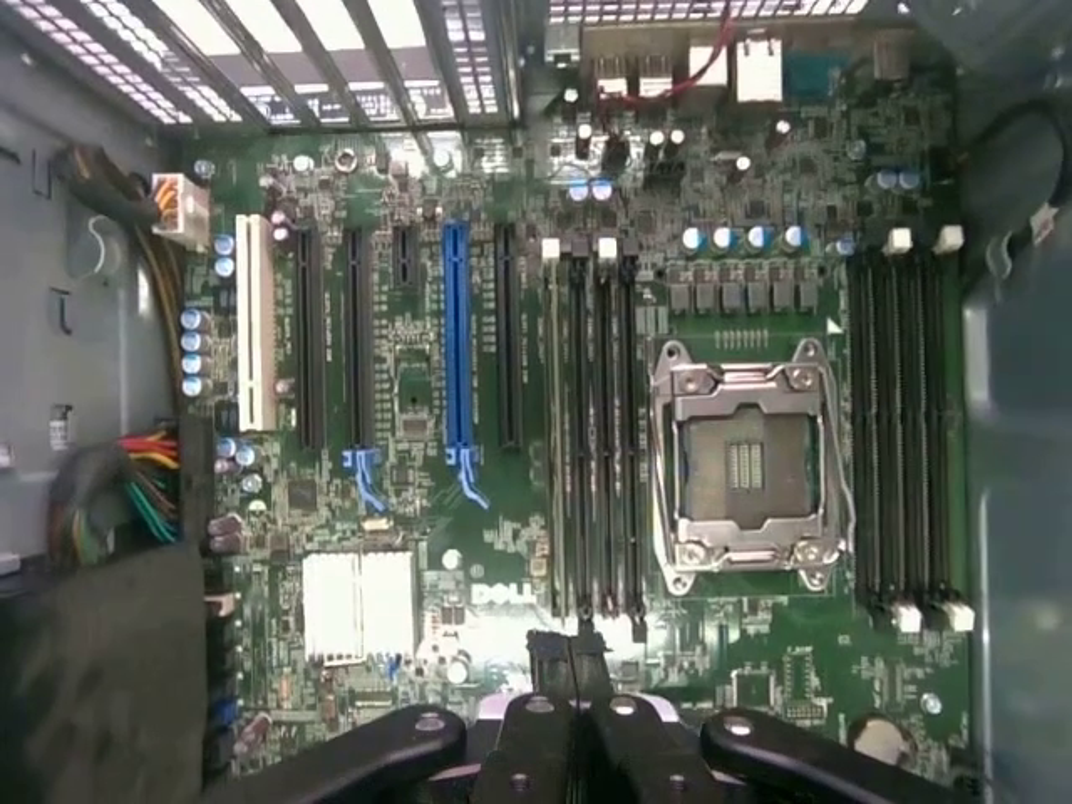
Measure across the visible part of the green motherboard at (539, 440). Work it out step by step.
Physical size: about 30.3 cm
Endpoints: (219, 452), (961, 426)
Size in the image = sqrt((961 - 219)^2 + (452 - 426)^2) = 742 px
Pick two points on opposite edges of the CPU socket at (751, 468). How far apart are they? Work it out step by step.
Physical size: about 8.3 cm
Endpoints: (749, 363), (754, 569)
Size in the image = sqrt((754 - 749)^2 + (569 - 363)^2) = 206 px
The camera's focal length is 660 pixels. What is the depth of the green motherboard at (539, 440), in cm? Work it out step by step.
Depth = focal length * physical size / size in the image = 660 * 30.3 / 742 = 27.0 cm
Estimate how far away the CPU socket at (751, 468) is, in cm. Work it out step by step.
Depth = focal length * physical size / size in the image = 660 * 8.3 / 206 = 26.6 cm
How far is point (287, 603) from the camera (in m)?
0.273
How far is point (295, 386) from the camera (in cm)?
27.0
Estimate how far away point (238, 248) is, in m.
0.259
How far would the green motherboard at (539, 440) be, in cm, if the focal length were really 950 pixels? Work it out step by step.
Depth = focal length * physical size / size in the image = 950 * 30.3 / 742 = 38.8 cm
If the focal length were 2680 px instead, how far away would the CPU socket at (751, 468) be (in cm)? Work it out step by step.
Depth = focal length * physical size / size in the image = 2680 * 8.3 / 206 = 108.0 cm
